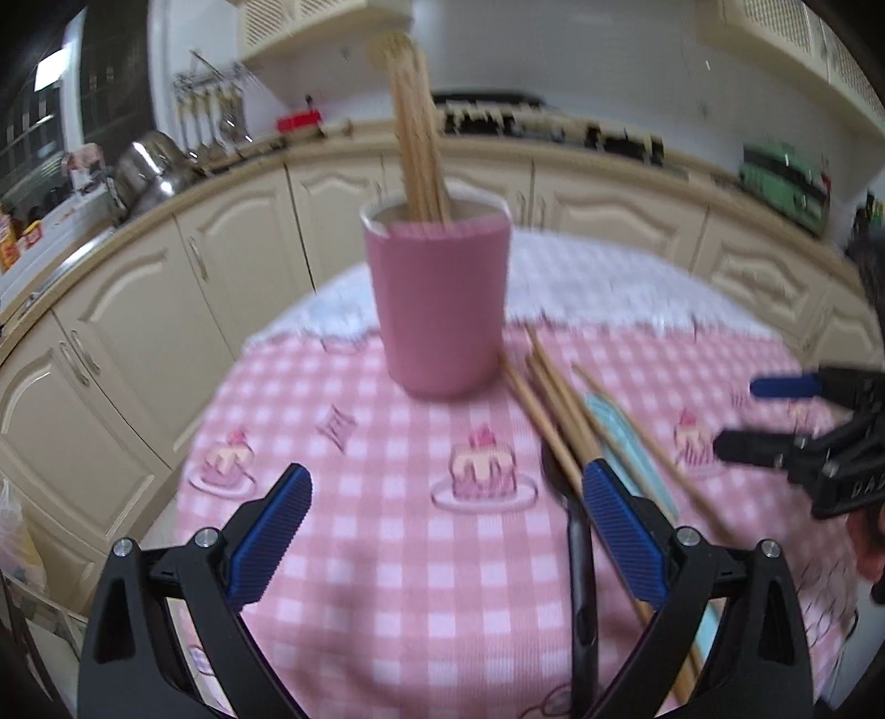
**Question:** What is the camera-relative position of the pink cup, in centimeters, with the axes x right, y down, z forward?
**Answer:** (-0.4, -4.3, 15.6)

